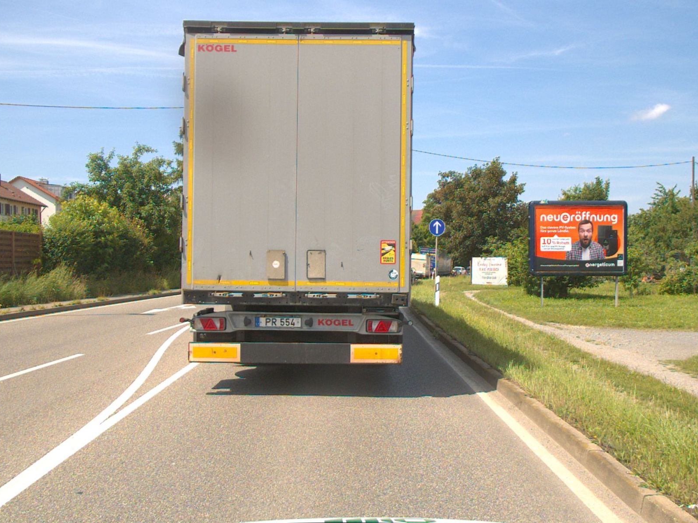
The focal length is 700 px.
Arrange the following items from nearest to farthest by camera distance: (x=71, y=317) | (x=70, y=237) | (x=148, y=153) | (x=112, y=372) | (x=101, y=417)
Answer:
(x=101, y=417)
(x=112, y=372)
(x=71, y=317)
(x=70, y=237)
(x=148, y=153)

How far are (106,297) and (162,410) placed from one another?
1581cm

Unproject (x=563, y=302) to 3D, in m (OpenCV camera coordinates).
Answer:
(9.09, 1.65, 29.97)

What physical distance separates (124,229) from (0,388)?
20220mm

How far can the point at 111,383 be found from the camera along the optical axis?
8562 millimetres

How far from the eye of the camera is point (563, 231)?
28089 millimetres

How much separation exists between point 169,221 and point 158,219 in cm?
52

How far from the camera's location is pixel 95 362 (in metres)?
10.2

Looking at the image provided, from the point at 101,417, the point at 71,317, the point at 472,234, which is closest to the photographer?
the point at 101,417

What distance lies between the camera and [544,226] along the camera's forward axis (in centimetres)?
2808

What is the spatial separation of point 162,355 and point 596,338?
1172cm

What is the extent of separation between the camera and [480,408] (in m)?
7.34

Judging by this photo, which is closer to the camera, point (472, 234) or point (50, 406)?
point (50, 406)

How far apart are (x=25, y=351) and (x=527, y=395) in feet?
26.4

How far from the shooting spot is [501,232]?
50.6 meters

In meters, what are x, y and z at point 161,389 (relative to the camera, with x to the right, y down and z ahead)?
(-2.17, 1.42, 8.17)

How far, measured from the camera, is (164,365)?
1006cm

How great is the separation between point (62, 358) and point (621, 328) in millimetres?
16622

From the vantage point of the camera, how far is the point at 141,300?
961 inches

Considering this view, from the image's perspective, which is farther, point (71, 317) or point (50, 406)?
point (71, 317)

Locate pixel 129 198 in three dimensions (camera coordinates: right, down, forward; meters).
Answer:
(-9.72, -2.65, 31.04)

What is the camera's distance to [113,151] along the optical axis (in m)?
32.1

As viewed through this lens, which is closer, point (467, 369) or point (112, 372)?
point (112, 372)
